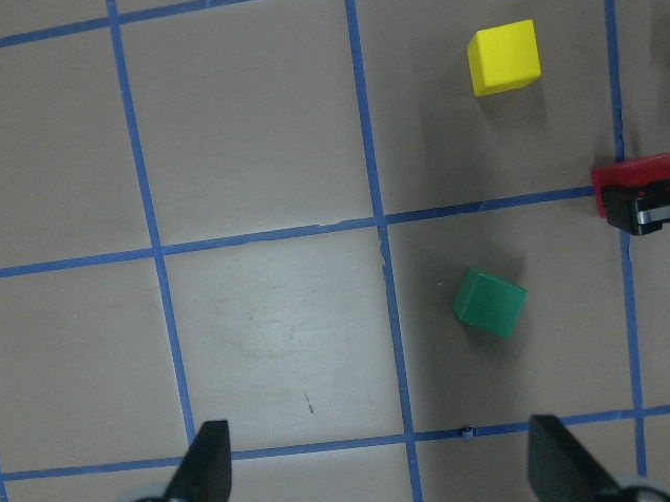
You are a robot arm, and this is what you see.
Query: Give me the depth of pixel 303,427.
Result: around 536 mm
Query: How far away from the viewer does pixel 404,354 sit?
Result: around 518 mm
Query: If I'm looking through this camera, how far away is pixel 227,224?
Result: around 513 mm
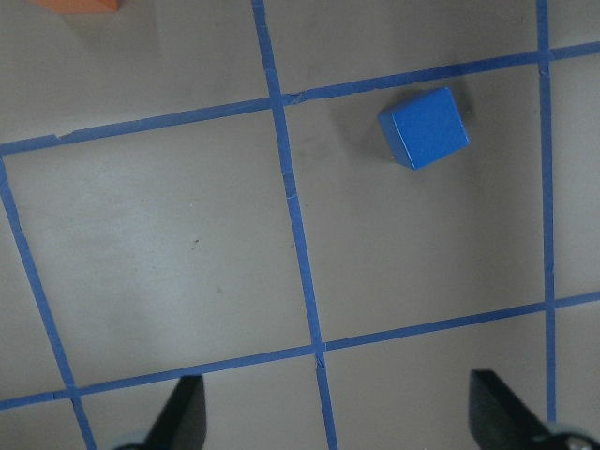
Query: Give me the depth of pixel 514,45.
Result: around 375 mm
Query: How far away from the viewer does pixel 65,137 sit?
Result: around 371 mm
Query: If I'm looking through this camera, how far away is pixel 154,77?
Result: around 364 mm
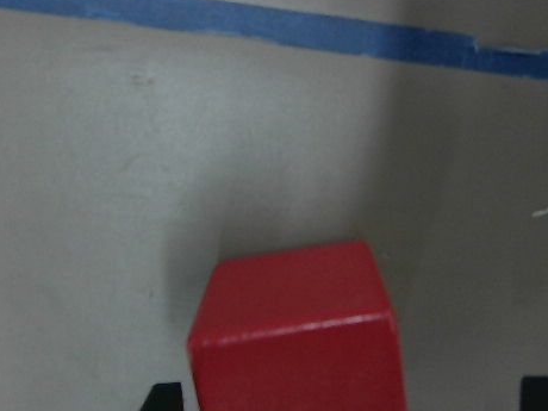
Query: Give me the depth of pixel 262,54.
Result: around 159 mm
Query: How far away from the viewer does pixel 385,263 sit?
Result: around 175 mm
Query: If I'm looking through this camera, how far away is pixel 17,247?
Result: around 177 mm
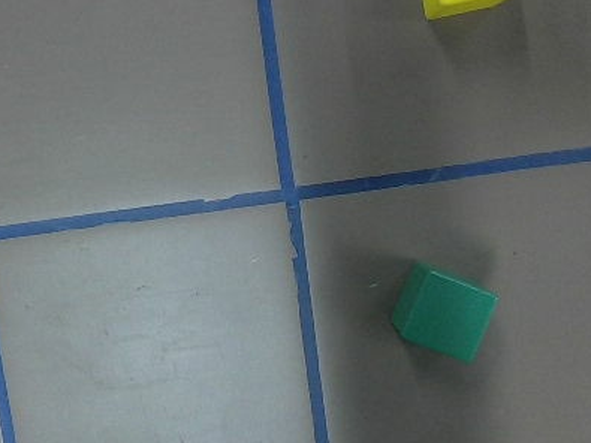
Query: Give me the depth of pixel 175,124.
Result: around 497 mm
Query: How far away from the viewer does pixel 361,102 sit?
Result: around 499 mm
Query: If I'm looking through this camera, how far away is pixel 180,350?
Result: around 513 mm
